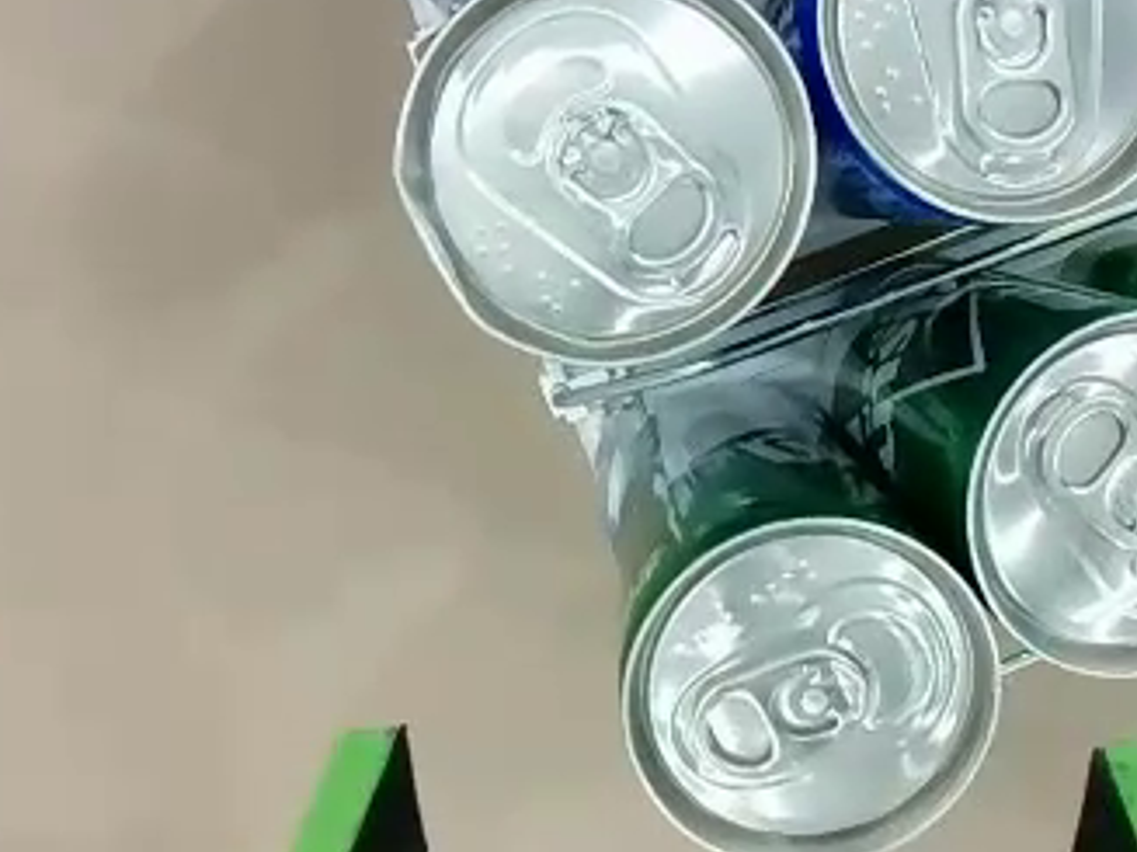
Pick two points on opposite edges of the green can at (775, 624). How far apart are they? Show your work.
Real size ≈ 4.7 cm
Edge pixels: (626, 639), (979, 605)
Size in pixels = sqrt((979 - 626)^2 + (639 - 605)^2) = 355 px
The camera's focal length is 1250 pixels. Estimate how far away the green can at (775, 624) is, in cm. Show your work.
Depth = focal length * real size / size in pixels = 1250 * 4.7 / 355 = 16.5 cm
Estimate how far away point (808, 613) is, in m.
0.162
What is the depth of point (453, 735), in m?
0.310
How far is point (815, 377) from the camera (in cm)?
28.9
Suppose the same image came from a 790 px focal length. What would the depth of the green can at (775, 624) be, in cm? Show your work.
Depth = focal length * real size / size in pixels = 790 * 4.7 / 355 = 10.5 cm
